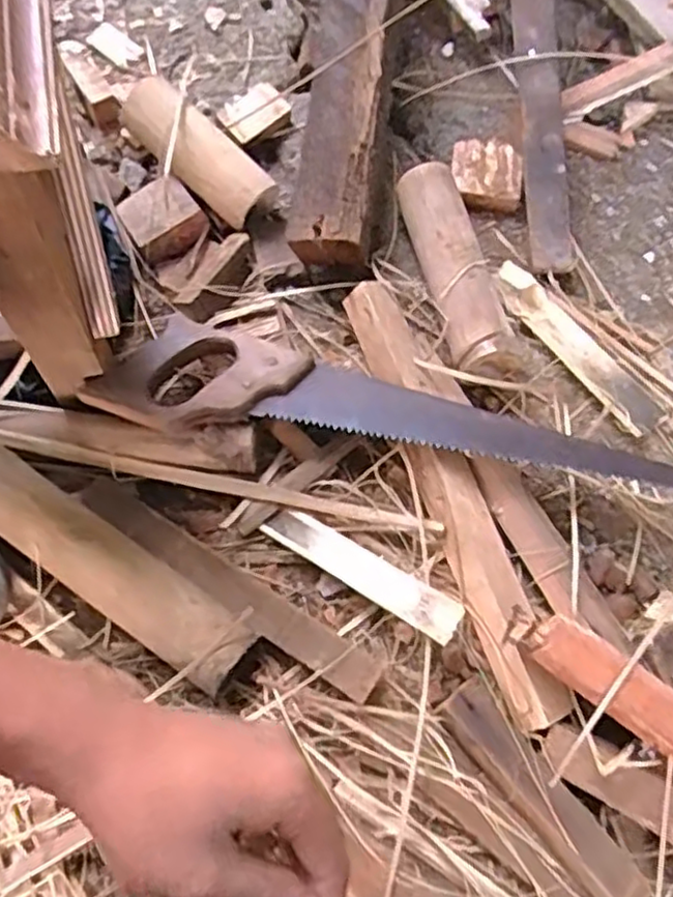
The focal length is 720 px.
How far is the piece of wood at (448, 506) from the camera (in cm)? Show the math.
Edge pixels: (374, 282), (552, 725)
Actual span ≈ 34.2 cm
Span in the image = √((552 - 374)² + (725 - 282)²) = 477 px
Depth = focal length · actual span / span in the image = 720 · 34.2 / 477 = 51.6 cm
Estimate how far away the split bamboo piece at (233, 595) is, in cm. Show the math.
Edge pixels: (89, 485), (374, 686)
Actual span ≈ 24.5 cm
Span in the image = √((374 - 89)² + (686 - 485)²) = 349 px
Depth = focal length · actual span / span in the image = 720 · 24.5 / 349 = 50.5 cm
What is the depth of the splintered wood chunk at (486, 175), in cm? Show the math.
Edge pixels: (492, 139), (492, 212)
Actual span ≈ 6.5 cm
Span in the image = 212 - 139 = 73 px
Depth = focal length · actual span / span in the image = 720 · 6.5 / 73 = 64.1 cm
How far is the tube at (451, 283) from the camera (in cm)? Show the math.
Edge pixels: (417, 165), (498, 378)
Actual span ≈ 18.2 cm
Span in the image = √((498 - 417)² + (378 - 165)²) = 228 px
Depth = focal length · actual span / span in the image = 720 · 18.2 / 228 = 57.5 cm
